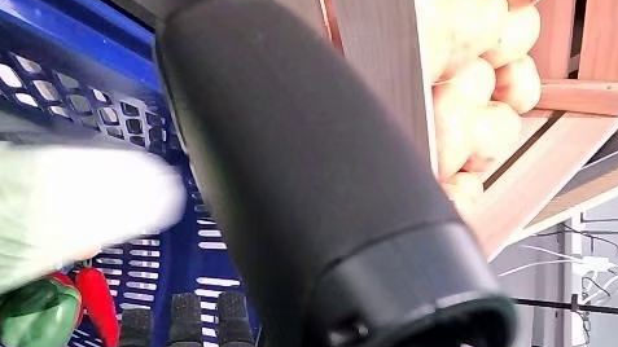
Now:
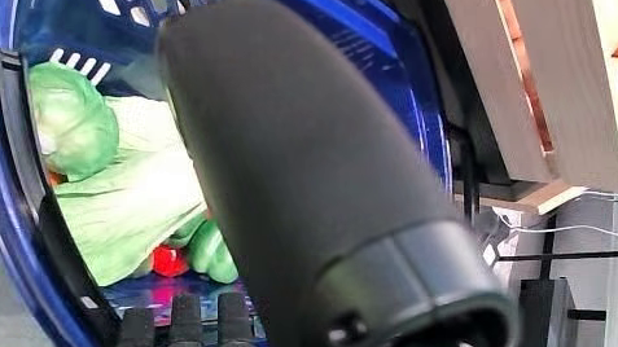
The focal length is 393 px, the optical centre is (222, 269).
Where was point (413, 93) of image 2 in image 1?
hidden
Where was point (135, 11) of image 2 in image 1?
out of view
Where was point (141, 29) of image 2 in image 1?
out of view
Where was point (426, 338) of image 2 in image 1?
on the gripper
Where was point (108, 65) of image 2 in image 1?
out of view
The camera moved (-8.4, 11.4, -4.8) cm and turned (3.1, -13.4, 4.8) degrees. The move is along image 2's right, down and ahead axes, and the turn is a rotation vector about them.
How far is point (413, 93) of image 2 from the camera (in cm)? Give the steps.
Match in image 1: hidden, so can't triangulate
Depth ~ 43.8 cm
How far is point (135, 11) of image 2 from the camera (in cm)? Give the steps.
Match in image 1: out of view, so can't triangulate
Depth ~ 32.8 cm
